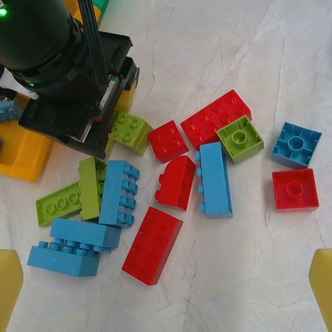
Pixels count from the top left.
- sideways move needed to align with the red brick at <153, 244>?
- Left 0.4 in
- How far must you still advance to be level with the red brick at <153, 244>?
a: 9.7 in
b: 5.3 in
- b
